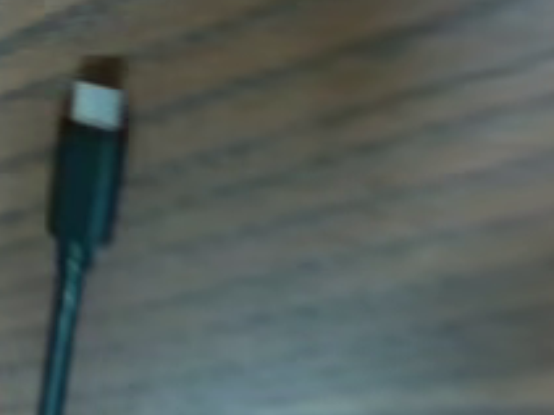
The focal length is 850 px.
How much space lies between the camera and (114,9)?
0.460ft

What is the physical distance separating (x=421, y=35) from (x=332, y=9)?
0.014 meters

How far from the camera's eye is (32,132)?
0.146 metres

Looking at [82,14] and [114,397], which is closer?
[82,14]

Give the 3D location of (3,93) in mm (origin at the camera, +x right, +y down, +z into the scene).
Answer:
(-47, -20, 144)

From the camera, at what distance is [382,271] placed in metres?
0.154

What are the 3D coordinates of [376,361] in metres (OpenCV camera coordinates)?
(0.018, 0.028, 0.160)

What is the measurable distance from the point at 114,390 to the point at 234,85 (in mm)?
63

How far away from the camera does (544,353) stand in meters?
0.159

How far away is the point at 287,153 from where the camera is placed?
0.148 m

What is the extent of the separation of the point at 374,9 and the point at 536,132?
33 millimetres

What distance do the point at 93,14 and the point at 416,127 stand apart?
0.055 meters

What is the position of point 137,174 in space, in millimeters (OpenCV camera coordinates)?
(-25, -6, 148)

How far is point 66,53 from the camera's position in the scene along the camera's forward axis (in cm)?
14.2

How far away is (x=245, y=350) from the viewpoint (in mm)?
159

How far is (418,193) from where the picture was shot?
0.150 meters

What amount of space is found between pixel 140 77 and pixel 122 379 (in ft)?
0.190

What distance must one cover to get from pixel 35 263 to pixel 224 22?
0.055 metres

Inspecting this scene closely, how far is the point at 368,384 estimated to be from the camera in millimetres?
161
